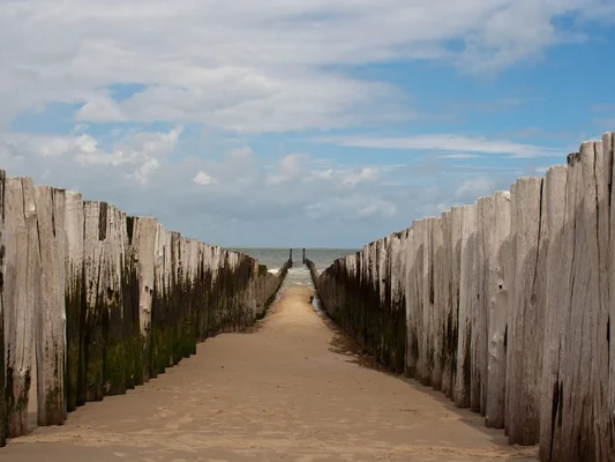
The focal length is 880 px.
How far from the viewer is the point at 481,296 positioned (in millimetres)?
6579

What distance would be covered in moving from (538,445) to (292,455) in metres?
1.49

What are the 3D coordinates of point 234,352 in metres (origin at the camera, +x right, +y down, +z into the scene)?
(-1.01, 1.70, 12.21)

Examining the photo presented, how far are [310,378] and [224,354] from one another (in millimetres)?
2885

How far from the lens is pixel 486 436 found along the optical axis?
5.89 metres

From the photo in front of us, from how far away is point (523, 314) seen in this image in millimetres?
5446

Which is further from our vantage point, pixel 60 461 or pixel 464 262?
pixel 464 262

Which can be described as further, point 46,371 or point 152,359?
point 152,359

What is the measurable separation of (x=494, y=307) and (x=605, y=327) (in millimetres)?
2019

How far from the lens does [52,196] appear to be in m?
5.73

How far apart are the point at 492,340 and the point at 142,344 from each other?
370 cm

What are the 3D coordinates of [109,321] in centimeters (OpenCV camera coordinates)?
(-162, 74, 716)

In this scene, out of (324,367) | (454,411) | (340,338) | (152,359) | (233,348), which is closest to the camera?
(454,411)

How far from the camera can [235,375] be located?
9.41 m

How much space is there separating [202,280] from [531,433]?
8728 millimetres

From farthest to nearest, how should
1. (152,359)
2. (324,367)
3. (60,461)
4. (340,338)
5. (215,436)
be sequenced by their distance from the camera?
(340,338) → (324,367) → (152,359) → (215,436) → (60,461)

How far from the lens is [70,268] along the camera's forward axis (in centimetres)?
628

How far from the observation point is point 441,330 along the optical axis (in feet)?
26.7

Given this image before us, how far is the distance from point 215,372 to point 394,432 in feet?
13.5

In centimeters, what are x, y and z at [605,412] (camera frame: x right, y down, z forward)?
(139, 85, 409)

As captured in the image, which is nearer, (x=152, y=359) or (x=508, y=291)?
(x=508, y=291)

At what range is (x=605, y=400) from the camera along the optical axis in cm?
410

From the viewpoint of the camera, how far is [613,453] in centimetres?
399
